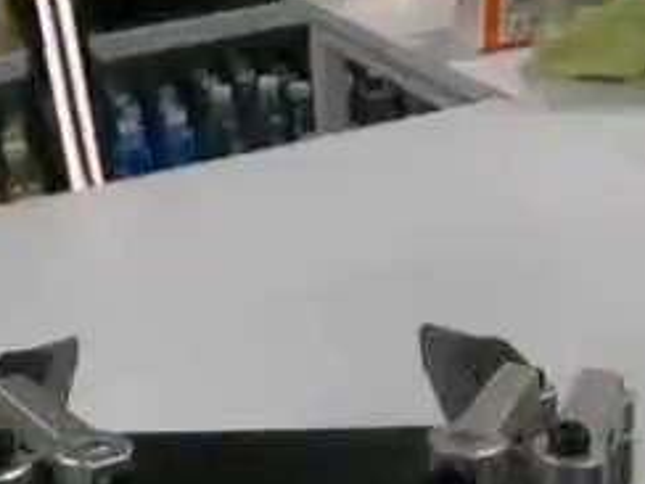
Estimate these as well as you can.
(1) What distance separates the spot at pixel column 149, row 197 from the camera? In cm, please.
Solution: roughly 61.5 cm
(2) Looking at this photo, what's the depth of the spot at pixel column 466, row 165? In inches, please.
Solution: roughly 24.7 in
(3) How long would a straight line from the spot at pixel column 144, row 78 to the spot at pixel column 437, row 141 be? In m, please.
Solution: roughly 1.000 m
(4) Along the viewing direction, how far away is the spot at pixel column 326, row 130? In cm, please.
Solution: roughly 130.6 cm
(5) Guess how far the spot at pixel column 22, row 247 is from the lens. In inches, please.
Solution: roughly 21.8 in
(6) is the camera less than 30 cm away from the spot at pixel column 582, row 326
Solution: nope
